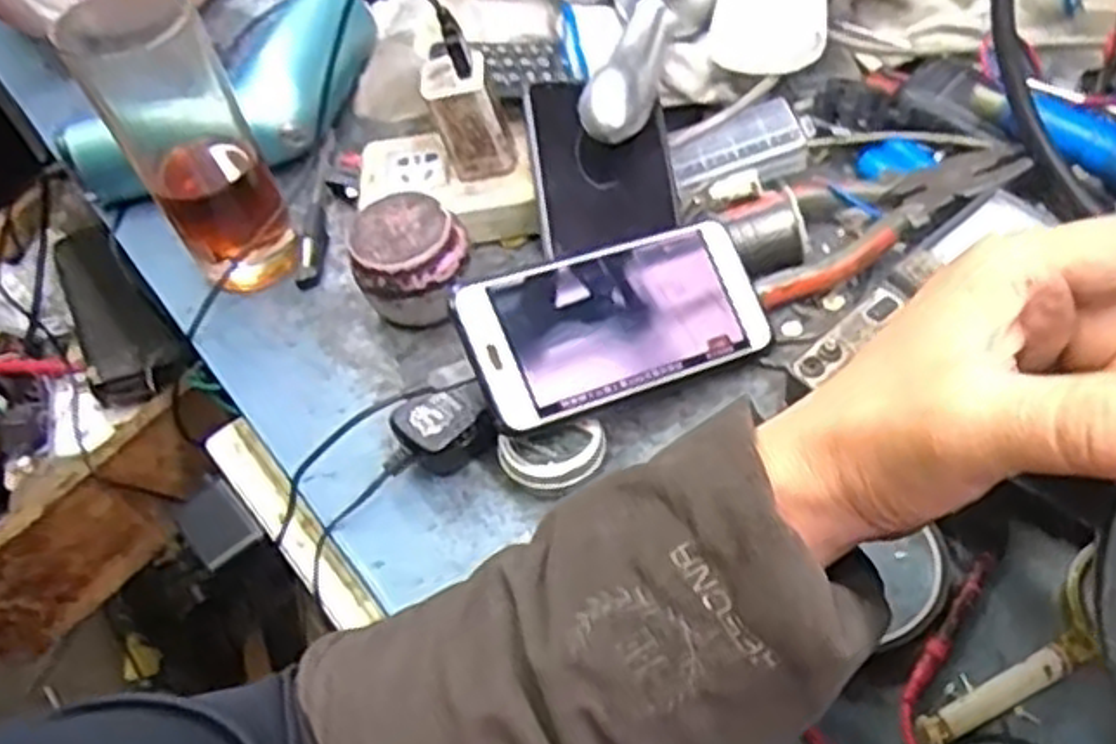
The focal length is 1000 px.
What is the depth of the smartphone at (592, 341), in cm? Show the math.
Edges: (472, 366), (748, 274)
Physical size parallel to the image plane ~ 14.5 cm
Size in pixels = sqrt((748 - 472)**2 + (366 - 274)**2) = 291 px
Distance = focal length * physical size / size in pixels = 1000 * 14.5 / 291 = 49.8 cm
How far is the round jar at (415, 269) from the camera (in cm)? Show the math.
Edges: (408, 191), (408, 330)
Physical size parallel to the image plane ~ 7.5 cm
Size in pixels = 330 - 191 = 139 px
Distance = focal length * physical size / size in pixels = 1000 * 7.5 / 139 = 54.0 cm
